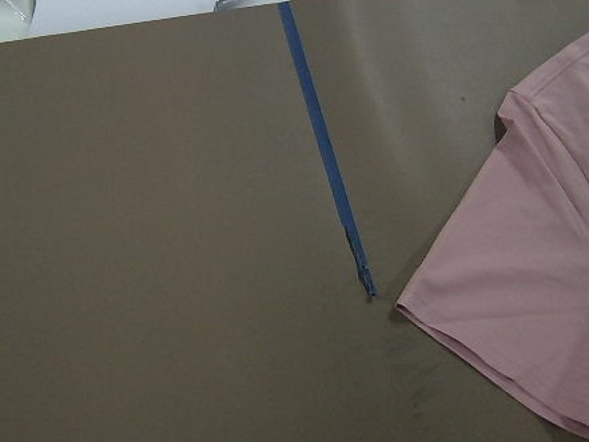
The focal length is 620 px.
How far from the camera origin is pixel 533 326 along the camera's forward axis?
0.453 meters

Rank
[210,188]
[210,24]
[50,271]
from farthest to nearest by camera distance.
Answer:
[210,24], [210,188], [50,271]

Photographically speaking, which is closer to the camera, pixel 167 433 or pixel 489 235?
pixel 167 433

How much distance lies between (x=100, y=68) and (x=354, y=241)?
9.27 inches

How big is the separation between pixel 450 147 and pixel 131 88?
0.825 feet

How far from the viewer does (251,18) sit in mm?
504

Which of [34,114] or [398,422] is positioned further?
[34,114]

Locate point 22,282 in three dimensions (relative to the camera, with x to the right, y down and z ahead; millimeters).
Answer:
(-185, 42, 414)

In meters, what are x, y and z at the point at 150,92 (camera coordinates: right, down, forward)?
(-0.111, -0.099, 0.471)

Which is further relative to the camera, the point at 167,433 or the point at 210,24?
the point at 210,24

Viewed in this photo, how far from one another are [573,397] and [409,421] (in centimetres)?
11.5

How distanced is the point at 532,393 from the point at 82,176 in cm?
34.9

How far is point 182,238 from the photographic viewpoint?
1.439 feet

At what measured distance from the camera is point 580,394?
43.6cm

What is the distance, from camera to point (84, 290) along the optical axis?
41.8cm

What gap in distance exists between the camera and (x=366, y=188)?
0.469 m

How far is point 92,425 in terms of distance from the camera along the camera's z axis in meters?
0.392

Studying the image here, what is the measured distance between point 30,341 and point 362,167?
0.872 ft

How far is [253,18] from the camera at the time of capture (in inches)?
19.84

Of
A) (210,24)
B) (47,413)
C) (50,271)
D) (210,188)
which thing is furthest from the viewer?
(210,24)

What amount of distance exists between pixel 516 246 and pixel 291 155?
179 millimetres

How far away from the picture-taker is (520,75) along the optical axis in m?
0.520

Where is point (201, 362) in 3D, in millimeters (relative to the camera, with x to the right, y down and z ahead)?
(-62, 94, 414)
